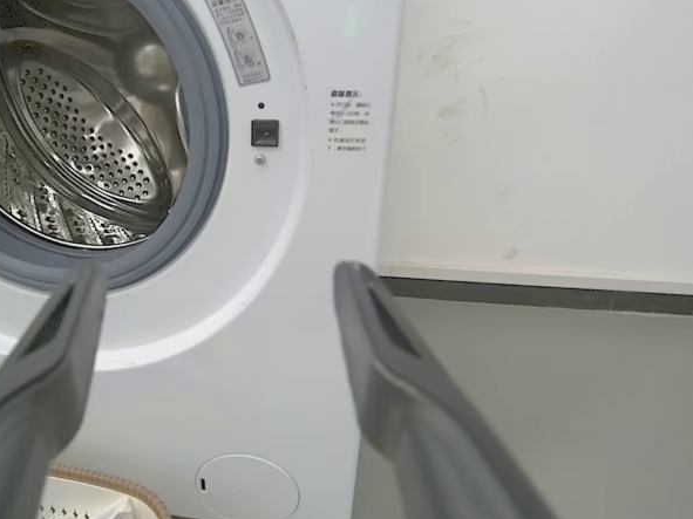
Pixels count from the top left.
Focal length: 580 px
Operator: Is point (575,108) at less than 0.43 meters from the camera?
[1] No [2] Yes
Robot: 1
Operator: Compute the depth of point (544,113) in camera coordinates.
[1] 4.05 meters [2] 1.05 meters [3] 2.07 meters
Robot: 2
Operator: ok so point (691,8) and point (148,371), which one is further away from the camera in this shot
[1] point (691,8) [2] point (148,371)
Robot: 1
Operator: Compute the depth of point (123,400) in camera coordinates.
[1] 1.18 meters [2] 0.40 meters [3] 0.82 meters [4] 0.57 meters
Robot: 4
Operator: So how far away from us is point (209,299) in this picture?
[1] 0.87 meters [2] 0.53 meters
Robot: 2
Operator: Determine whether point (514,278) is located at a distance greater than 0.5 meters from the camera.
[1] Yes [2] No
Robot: 1
